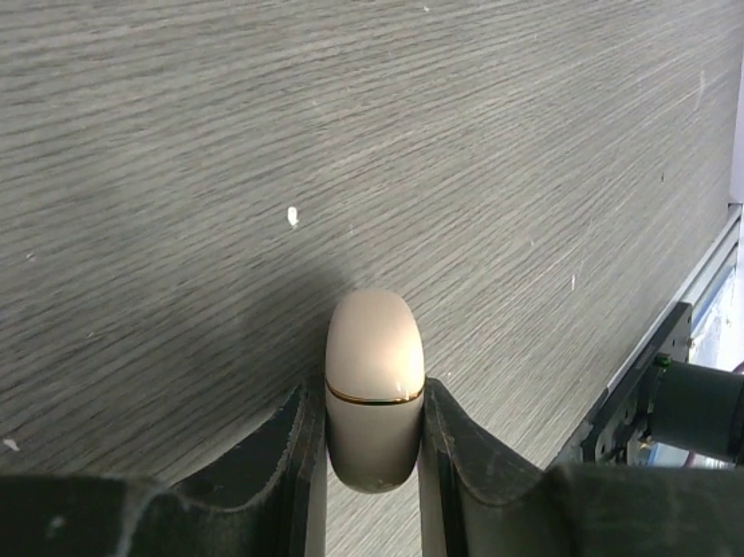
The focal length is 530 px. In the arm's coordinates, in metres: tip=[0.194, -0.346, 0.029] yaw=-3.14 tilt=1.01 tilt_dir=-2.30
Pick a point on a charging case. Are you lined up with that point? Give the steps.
Charging case: at (376, 351)
Going straight down, the gripper lands at: (332, 376)
Error right in the image ≈ -0.020 m, after correcting for the viewing angle (in raw pixels, the point is right of the landing spot)
Error up in the image ≈ 0.018 m
Image right, in the arm's axes = (cos(yaw), sin(yaw)) = (cos(-3.14), sin(-3.14)) = (-1.000, -0.002)
Image up, in the arm's axes = (-sin(yaw), cos(yaw)) = (0.002, -1.000)
Move = error right * image right + error up * image up = -0.020 * (-1.000, -0.002) + 0.018 * (0.002, -1.000) = (0.020, -0.018) m
New position = tip + move = (0.194, -0.346) + (0.020, -0.018) = (0.214, -0.364) m
Length of the move = sqrt(0.020^2 + (-0.018)^2) = 0.027 m
Lined up (within 0.02 m)? 0.027 >= 0.02, so no
